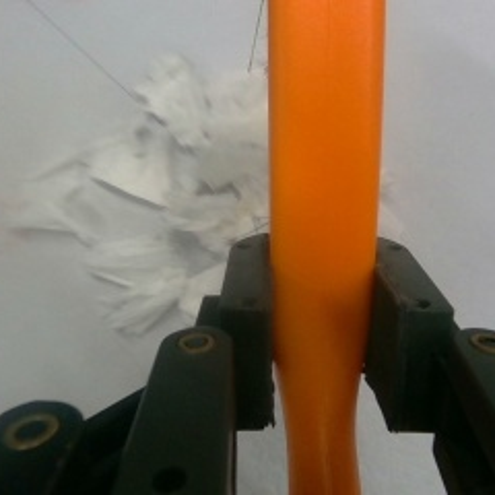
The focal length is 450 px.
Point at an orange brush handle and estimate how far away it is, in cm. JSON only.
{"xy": [326, 31], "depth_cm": 7.8}
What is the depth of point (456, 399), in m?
0.071
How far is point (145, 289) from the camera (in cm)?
21.5
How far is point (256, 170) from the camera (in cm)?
22.5
